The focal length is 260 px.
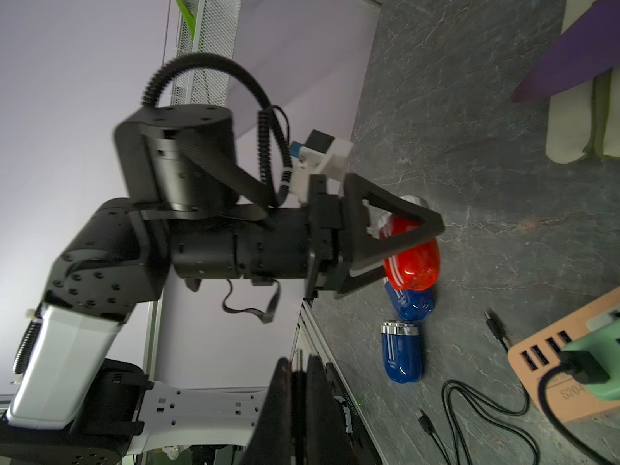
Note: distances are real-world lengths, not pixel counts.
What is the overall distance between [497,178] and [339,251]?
0.736ft

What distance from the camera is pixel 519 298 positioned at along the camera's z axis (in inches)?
9.92

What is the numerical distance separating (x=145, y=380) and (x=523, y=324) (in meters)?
0.427

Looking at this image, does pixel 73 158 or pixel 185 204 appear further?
pixel 73 158

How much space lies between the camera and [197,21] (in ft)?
1.333

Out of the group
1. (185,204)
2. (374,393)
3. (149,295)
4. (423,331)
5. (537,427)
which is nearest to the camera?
(185,204)

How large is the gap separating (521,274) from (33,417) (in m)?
0.449

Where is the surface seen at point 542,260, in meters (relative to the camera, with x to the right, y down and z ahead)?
(0.201, 0.022, 0.240)

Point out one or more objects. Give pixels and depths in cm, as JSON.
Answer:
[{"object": "red shaver", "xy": [410, 262], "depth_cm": 19.3}]

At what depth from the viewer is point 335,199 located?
0.174 m

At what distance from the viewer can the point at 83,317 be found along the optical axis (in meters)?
0.180

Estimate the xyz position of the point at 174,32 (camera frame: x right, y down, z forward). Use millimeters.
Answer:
(-271, -371, 492)

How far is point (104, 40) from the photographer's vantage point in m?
0.466

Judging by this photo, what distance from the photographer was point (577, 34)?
223mm

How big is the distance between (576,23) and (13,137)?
32.83 inches

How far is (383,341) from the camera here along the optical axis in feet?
1.202

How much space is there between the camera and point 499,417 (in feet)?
0.842

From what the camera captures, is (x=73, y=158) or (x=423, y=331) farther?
(x=73, y=158)
